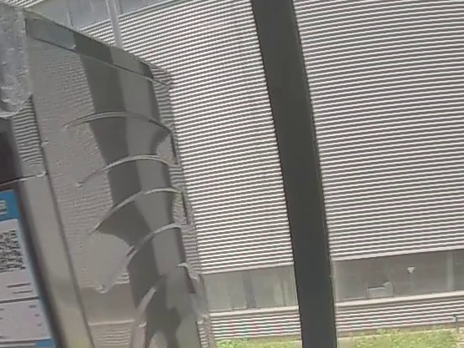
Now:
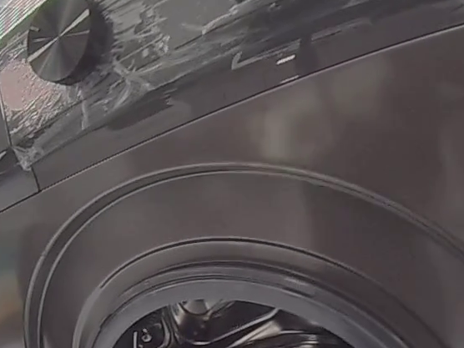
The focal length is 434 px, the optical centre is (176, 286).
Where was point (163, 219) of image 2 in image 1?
out of view
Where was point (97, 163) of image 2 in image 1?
out of view
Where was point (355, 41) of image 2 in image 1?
out of view
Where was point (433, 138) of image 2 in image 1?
out of view
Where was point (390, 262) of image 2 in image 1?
out of view
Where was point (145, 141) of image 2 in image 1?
out of view
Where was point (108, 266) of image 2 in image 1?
out of view
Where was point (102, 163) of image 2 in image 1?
out of view
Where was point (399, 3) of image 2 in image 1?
out of view
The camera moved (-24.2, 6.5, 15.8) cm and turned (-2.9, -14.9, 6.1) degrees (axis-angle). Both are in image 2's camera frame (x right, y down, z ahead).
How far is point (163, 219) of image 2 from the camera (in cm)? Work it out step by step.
Same point in image 1: out of view, so can't triangulate
Depth ≈ 28.8 cm
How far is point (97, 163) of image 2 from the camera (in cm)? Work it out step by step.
Same point in image 1: out of view, so can't triangulate
Depth ≈ 28.5 cm
